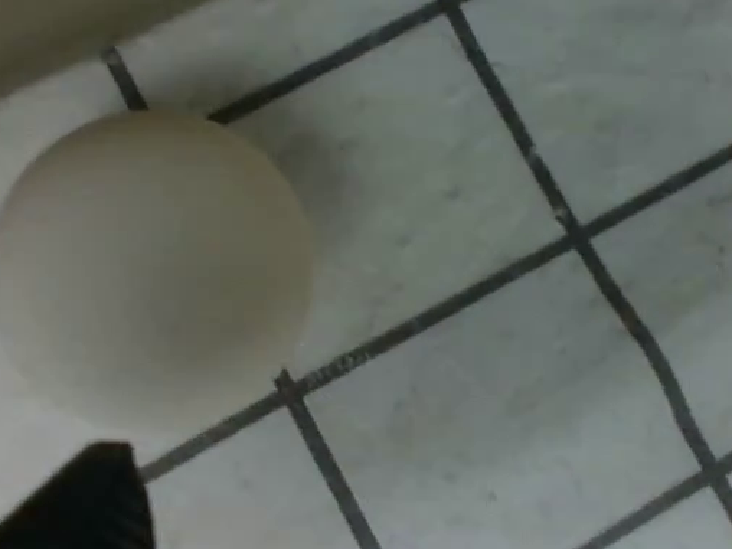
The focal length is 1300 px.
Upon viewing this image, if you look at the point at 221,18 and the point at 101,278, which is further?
the point at 221,18

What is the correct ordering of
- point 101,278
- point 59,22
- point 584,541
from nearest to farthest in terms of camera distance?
1. point 59,22
2. point 101,278
3. point 584,541

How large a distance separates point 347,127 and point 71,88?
0.132 feet

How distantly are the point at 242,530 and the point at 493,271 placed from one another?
0.05 metres

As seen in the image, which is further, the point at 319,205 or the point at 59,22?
the point at 319,205

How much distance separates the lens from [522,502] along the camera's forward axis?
18.6 cm

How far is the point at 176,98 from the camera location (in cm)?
19.1

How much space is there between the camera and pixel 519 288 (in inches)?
7.51

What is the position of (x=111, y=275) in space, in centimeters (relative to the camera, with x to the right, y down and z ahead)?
(-3.0, 0.0, 15.5)

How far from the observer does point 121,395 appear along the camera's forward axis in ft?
0.50

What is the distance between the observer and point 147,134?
6.62 inches

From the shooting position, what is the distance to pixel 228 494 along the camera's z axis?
0.18 metres

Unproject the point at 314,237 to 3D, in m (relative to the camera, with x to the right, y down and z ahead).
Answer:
(-0.007, -0.005, 0.189)

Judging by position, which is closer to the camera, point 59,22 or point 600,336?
point 59,22

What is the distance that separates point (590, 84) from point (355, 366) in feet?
0.18

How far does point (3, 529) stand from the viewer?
0.10 metres

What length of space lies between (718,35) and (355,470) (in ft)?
0.28

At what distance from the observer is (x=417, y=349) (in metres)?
0.19

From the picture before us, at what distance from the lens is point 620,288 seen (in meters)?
0.19

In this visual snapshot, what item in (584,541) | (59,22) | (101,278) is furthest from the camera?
(584,541)

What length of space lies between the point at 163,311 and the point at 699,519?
0.280 feet

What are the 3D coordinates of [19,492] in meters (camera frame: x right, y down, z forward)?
(-0.046, 0.029, 0.180)
